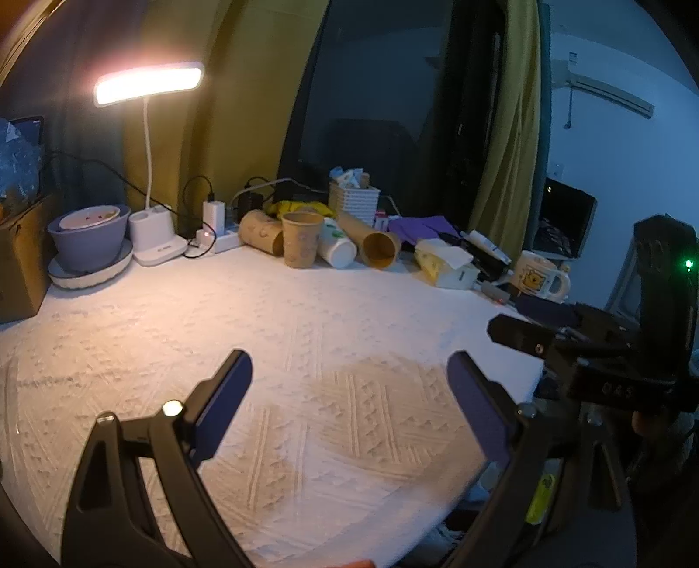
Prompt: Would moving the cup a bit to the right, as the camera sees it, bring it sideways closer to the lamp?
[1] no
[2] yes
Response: 1

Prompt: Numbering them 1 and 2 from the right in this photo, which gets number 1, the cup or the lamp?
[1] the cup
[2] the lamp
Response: 1

